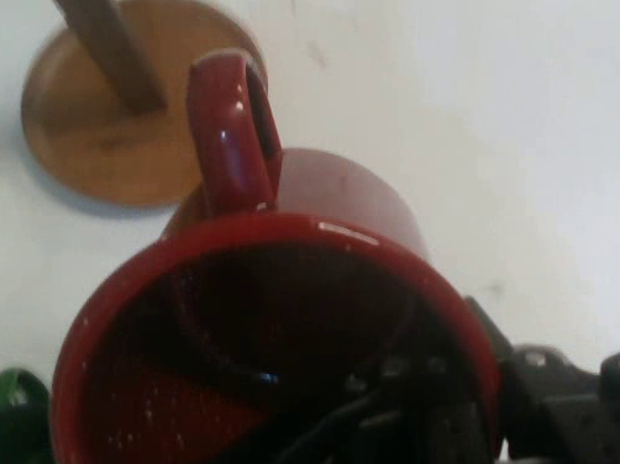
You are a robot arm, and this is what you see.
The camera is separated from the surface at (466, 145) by 45.2 cm.
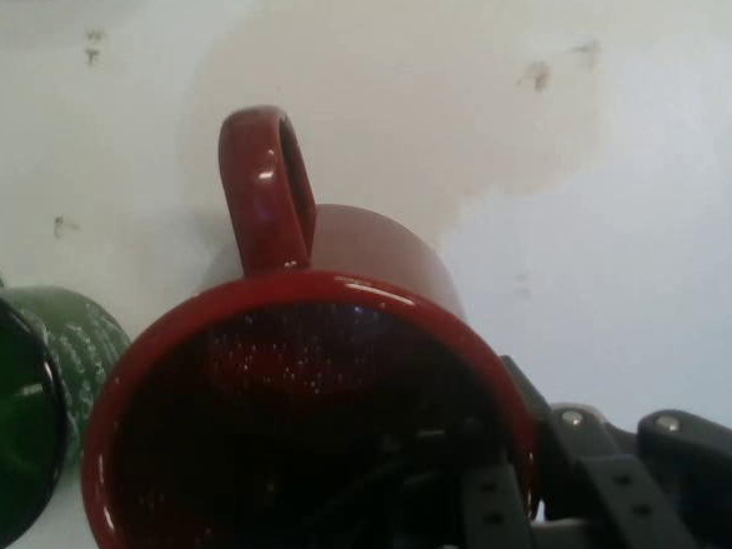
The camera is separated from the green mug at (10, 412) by 31.5 cm.
